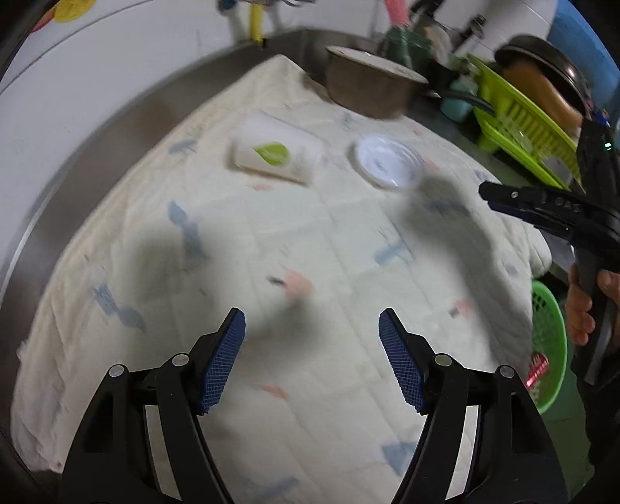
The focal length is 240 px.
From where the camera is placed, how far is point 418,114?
0.42 metres

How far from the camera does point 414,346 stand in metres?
0.08

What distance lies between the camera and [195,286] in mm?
192

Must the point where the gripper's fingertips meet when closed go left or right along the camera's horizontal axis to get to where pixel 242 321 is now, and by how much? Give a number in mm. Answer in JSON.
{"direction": "left", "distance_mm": 34}

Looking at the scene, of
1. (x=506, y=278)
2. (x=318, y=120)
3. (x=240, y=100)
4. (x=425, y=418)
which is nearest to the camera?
(x=425, y=418)

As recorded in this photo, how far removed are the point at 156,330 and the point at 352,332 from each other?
171 millimetres

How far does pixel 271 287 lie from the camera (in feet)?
0.66

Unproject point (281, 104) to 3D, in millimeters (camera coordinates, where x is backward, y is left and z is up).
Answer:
(-343, 52, 245)

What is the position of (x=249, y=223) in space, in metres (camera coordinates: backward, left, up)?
(-0.230, 0.062, 0.027)

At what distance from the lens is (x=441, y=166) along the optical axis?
1.040 feet

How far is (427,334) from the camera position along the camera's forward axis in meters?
0.20

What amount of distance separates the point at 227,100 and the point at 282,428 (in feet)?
1.24

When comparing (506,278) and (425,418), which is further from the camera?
(506,278)

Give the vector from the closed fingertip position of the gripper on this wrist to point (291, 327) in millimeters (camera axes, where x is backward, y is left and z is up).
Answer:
(-58, 17, -27)

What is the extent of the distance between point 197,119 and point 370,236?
0.25 metres

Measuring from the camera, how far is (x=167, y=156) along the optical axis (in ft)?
0.70

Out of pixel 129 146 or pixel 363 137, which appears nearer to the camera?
pixel 129 146

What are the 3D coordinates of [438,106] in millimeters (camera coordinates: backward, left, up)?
(-466, -322, 368)

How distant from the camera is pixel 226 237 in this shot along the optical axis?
219 mm

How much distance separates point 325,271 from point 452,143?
0.39 metres

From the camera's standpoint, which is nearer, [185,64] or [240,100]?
[185,64]

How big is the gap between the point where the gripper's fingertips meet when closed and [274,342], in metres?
0.07

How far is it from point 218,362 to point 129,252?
0.635 ft

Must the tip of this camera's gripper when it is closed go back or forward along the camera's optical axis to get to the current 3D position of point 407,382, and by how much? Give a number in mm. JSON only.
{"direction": "back", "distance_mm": 57}

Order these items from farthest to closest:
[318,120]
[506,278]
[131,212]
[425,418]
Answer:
[318,120] → [506,278] → [131,212] → [425,418]

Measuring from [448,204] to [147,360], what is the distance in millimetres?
378

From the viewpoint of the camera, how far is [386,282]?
21.6 centimetres
